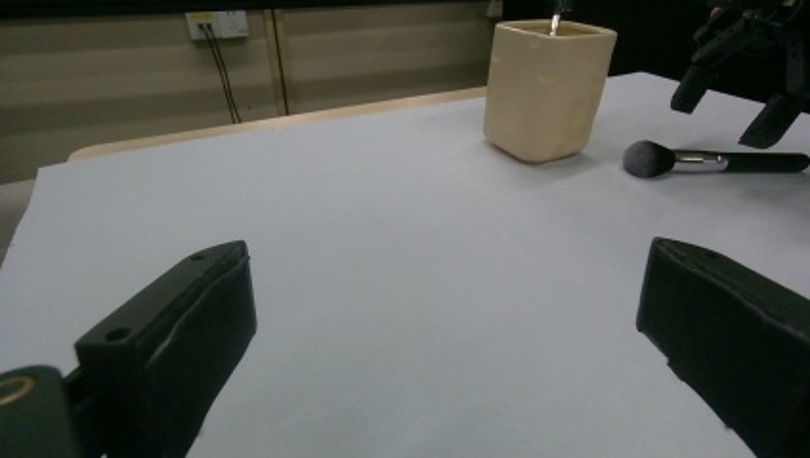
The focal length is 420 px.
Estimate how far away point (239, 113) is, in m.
1.438
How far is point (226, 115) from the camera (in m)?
1.411
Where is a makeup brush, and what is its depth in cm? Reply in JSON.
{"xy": [713, 161], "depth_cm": 35.8}
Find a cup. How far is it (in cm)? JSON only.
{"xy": [547, 90], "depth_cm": 33.1}
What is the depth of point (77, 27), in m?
1.103
